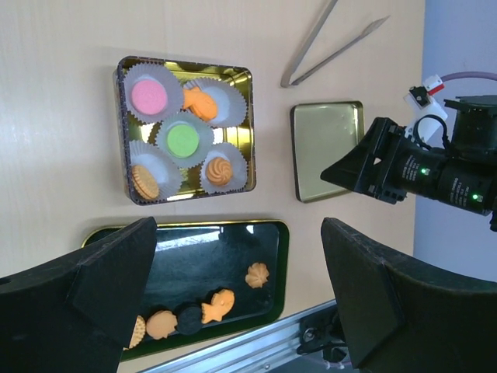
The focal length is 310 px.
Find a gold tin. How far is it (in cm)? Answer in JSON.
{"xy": [237, 77], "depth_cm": 41.9}
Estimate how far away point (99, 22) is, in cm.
36.0
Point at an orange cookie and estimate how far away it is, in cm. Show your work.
Location: (161, 324)
Opposite edges: (150, 336), (172, 314)
Span in pixels = sqrt((172 - 150)**2 + (336 - 314)**2) = 31 px
True span ~ 4.0 cm
Depth = focal length * true span / span in pixels = 310 * 4.0 / 31 = 40.0 cm
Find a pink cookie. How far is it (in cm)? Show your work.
Location: (149, 96)
Opposite edges: (130, 97), (167, 97)
Span in pixels = 167 - 130 = 37 px
True span ~ 4.4 cm
Depth = focal length * true span / span in pixels = 310 * 4.4 / 37 = 36.9 cm
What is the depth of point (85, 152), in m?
0.367
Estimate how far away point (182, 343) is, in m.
0.437
